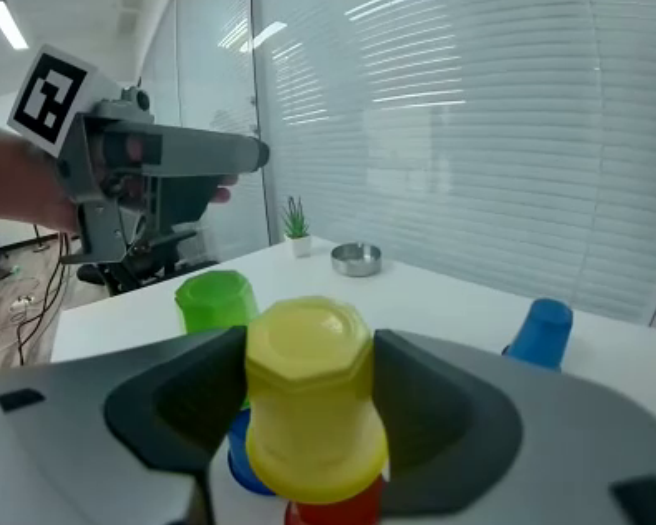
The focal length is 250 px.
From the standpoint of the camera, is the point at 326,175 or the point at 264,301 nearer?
the point at 264,301

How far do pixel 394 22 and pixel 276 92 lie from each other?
0.421 meters

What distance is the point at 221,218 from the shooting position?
1.215 metres

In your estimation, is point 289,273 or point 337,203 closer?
point 289,273

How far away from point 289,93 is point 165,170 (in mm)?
645

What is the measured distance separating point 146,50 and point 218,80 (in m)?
2.389

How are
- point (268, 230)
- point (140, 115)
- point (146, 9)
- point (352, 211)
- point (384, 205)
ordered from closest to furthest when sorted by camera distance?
point (140, 115) → point (384, 205) → point (352, 211) → point (268, 230) → point (146, 9)

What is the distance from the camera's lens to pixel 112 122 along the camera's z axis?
116 mm

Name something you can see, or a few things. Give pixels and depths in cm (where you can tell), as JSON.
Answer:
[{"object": "small metal ashtray", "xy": [352, 261]}, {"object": "upside-down yellow cup", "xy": [306, 364]}, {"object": "small plant", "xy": [298, 225], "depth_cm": 53.5}, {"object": "blue cup", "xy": [241, 464]}, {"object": "green cup", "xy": [211, 298]}]

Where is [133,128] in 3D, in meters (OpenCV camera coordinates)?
(-0.123, -0.079, 0.116)

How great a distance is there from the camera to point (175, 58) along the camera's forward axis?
115.5cm

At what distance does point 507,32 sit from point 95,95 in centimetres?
54.7

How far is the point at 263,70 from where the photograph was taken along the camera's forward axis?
0.643m

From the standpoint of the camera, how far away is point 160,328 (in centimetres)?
32.3

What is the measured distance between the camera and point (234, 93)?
30.46 inches

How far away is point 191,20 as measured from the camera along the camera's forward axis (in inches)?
34.10

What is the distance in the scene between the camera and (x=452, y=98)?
36.7 centimetres

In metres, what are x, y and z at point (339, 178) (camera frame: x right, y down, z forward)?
(0.032, -0.212, 0.613)
